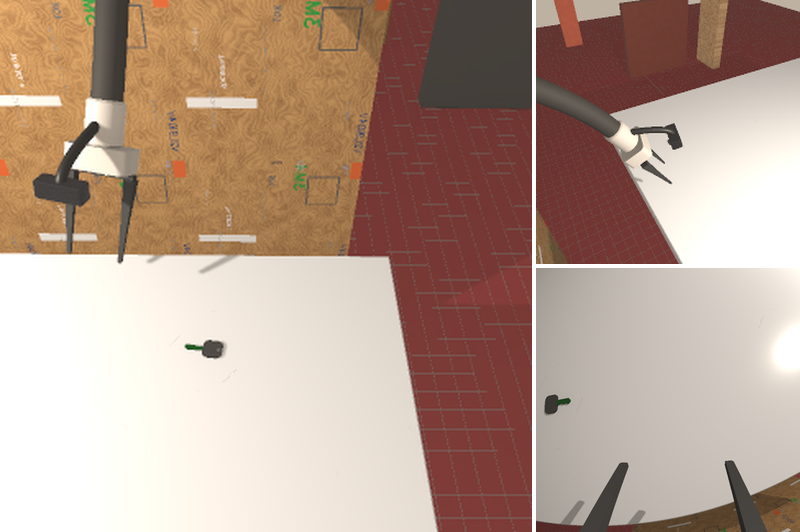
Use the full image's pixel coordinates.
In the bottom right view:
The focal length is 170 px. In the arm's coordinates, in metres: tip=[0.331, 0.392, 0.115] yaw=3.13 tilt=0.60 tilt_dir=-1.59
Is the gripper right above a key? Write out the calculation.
Key: pixel (554, 403)
Going straight down, the gripper lands at: (680, 456)
Gap right in the image ≈ -0.172 m
Gap up in the image ≈ 0.062 m
Image right, in the arm's axes = (cos(yaw), sin(yaw)) = (cos(3.13), sin(3.13)) = (-1.000, 0.012)
Image up, in the arm's axes = (-sin(yaw), cos(yaw)) = (-0.012, -1.000)
Move = gap right × image right + gap up × image up = -0.172 × (-1.000, 0.012) + 0.062 × (-0.012, -1.000) = (0.171, -0.064) m
New position = tip + move = (0.331, 0.392) + (0.171, -0.064) = (0.502, 0.328) m
Distance to move = √(0.171² + (-0.064)²) = 0.183 m
Lined up (within 0.02 m)? 0.183 ≥ 0.02, so no
